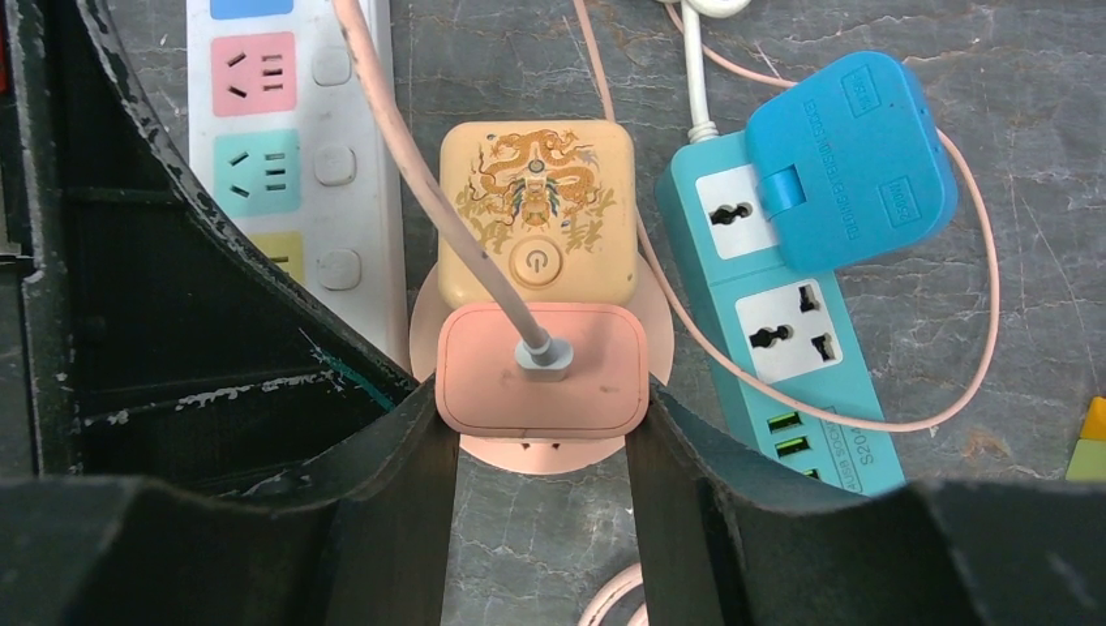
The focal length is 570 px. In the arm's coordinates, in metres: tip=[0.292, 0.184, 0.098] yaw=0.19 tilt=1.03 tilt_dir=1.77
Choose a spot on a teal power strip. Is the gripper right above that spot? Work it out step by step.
Teal power strip: at (770, 312)
Spot straight below the gripper: (544, 378)
Error right in the image ≈ 0.084 m
Error up in the image ≈ 0.027 m
Image right, in the arm's axes = (cos(yaw), sin(yaw)) = (cos(0.19), sin(0.19)) = (0.982, 0.189)
Image up, in the arm's axes = (-sin(yaw), cos(yaw)) = (-0.189, 0.982)
Move = error right × image right + error up × image up = 0.084 × (0.982, 0.189) + 0.027 × (-0.189, 0.982) = (0.077, 0.042) m
Target = tip + move = (0.292, 0.184) + (0.077, 0.042) = (0.369, 0.226) m
Distance to move = √(0.077² + 0.042²) = 0.088 m
Lined up (within 0.02 m)? 0.088 ≥ 0.02, so no
